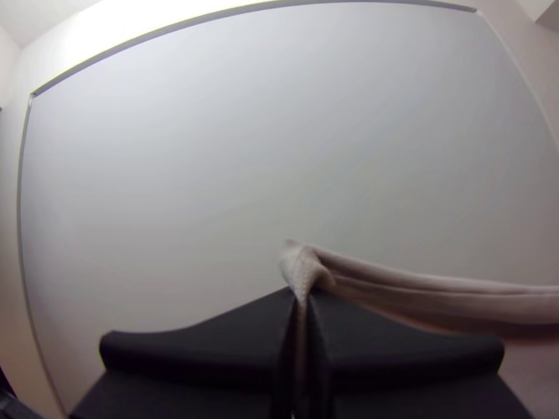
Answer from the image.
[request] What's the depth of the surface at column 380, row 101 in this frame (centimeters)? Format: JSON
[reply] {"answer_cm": 70}
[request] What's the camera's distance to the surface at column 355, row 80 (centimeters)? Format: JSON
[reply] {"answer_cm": 71}
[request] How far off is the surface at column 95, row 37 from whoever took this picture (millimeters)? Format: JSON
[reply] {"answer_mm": 767}
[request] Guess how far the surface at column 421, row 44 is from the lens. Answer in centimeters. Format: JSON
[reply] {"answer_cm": 75}
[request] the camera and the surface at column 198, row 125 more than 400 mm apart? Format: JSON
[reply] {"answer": true}
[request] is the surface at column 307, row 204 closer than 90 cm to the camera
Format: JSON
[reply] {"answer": true}
